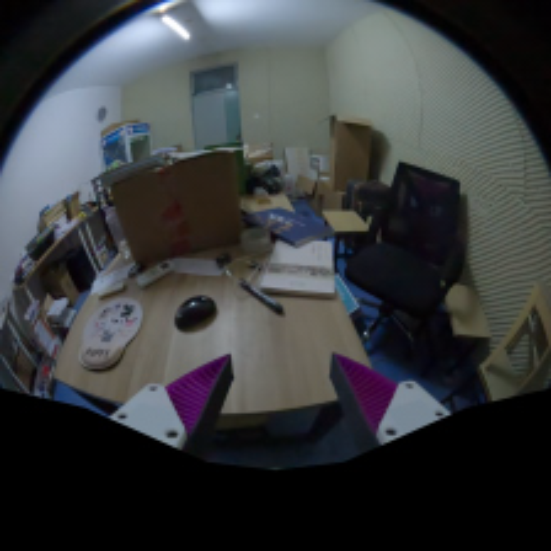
From this vantage point, how far off is the surface at (367, 266)? (Unit: centimetres) 105.1 centimetres
Find the distance between the surface at (375, 335) and the surface at (227, 193). (Unit: centimetres) 126.6 centimetres
How long would a straight line from the surface at (367, 266) to the surface at (166, 170) be? (Unit: centimetres) 99.7 centimetres
The surface at (170, 286) — depth? (Unit: centimetres) 56.1 centimetres
Measure how far the surface at (254, 200) and the surface at (170, 286) are from each other. (Unit: centimetres) 73.3 centimetres
Okay, how far behind the surface at (254, 200) does the surface at (375, 335) sit? (Unit: centimetres) 19.4 centimetres
Does the surface at (227, 193) sit beyond the 100 centimetres mark from the camera? Reply YES or NO. NO
Looking at this photo, would you say the surface at (166, 170) is nearer to the camera than the surface at (419, 380)? Reply YES or NO. YES
